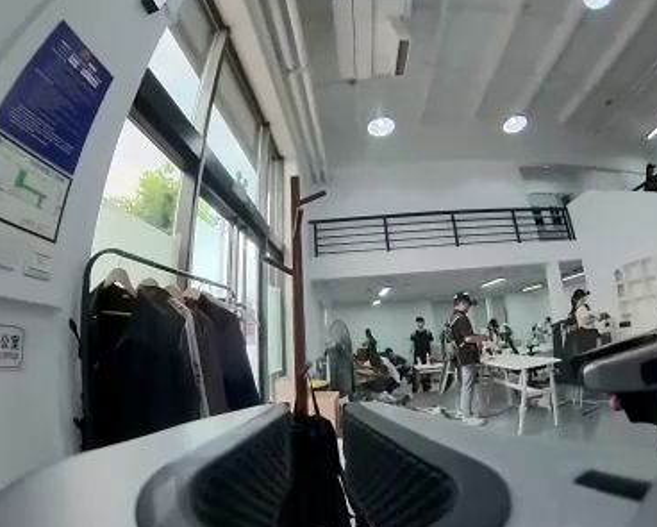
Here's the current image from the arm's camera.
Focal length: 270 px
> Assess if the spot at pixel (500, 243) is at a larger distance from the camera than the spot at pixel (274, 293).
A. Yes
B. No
A
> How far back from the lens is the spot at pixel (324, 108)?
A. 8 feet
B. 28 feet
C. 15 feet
C
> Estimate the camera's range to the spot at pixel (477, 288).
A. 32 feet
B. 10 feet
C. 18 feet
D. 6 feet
C
